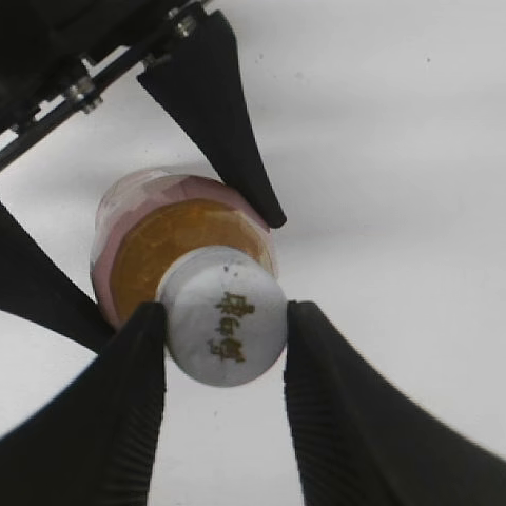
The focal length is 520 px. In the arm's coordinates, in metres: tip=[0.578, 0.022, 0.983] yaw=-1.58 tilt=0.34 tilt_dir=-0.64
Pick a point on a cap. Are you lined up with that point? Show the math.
Cap: pixel (225, 330)
Going straight down, the gripper lands at: (227, 342)
Error right in the image ≈ -0.001 m
Error up in the image ≈ 0.004 m
Image right, in the arm's axes = (cos(yaw), sin(yaw)) = (cos(-1.58), sin(-1.58)) = (-0.009, -1.000)
Image up, in the arm's axes = (-sin(yaw), cos(yaw)) = (1.000, -0.009)
Move = error right × image right + error up × image up = -0.001 × (-0.009, -1.000) + 0.004 × (1.000, -0.009) = (0.004, 0.001) m
Goal = tip + move = (0.578, 0.022) + (0.004, 0.001) = (0.582, 0.023) m
Length of the move = √(0.004² + 0.001²) = 0.004 m
Lined up (within 0.02 m)? 0.004 < 0.02, so yes
